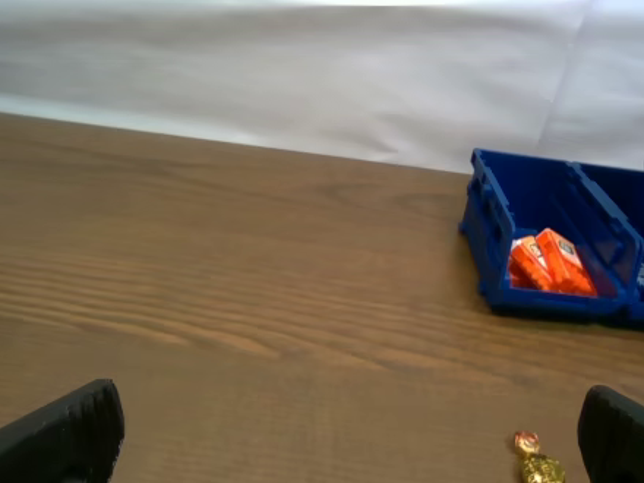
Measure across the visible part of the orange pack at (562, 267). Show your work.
Physical span ≈ 5.8 cm
Endpoints: (544, 229), (576, 294)
Apparent span = √((576 − 544)² + (294 − 229)²) = 72 px
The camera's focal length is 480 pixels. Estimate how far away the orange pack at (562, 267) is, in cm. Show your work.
Distance = focal length × physical span / apparent span = 480 × 5.8 / 72 = 38.7 cm
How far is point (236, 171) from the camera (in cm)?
55.0
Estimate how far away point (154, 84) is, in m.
0.59
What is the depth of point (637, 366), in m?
0.35
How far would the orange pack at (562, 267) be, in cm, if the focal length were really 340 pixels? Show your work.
Distance = focal length × physical span / apparent span = 340 × 5.8 / 72 = 27.4 cm
